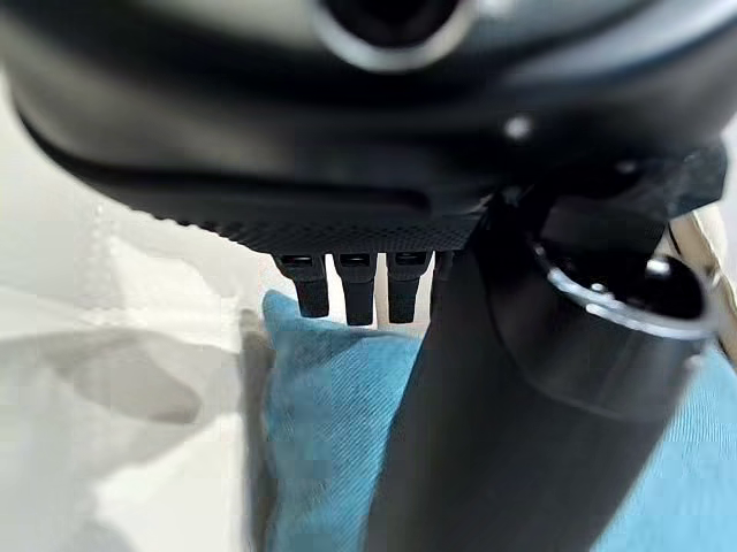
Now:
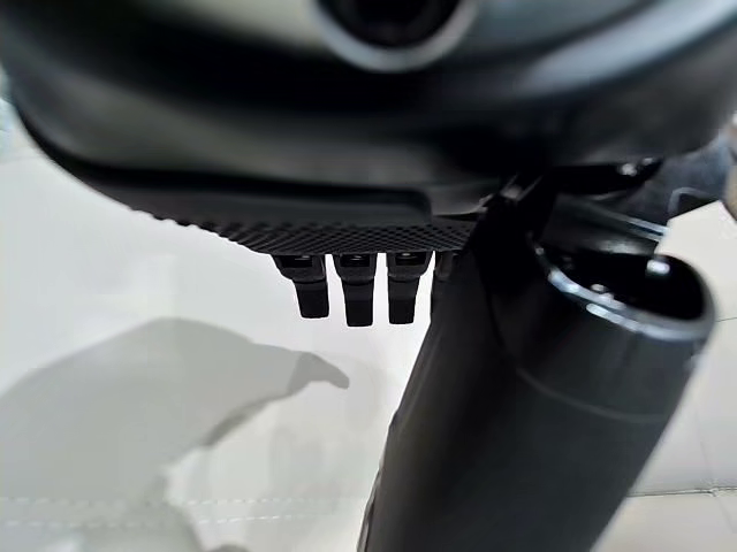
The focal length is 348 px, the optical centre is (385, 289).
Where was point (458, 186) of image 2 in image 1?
on the gripper
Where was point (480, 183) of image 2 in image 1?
on the gripper
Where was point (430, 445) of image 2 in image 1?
on the gripper
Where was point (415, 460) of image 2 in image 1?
on the gripper
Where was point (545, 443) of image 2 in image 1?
on the gripper
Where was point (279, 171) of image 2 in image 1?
on the gripper
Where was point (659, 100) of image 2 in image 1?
on the gripper
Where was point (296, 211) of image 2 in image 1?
on the gripper
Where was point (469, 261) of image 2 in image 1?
on the gripper
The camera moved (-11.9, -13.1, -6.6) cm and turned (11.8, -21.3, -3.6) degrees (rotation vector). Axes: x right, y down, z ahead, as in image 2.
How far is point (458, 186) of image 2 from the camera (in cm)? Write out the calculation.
In image 1: it moves with the camera, so can't triangulate
Estimated depth ≈ 6.2 cm
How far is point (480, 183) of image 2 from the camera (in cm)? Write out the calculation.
In image 1: it moves with the camera, so can't triangulate
Estimated depth ≈ 6.0 cm
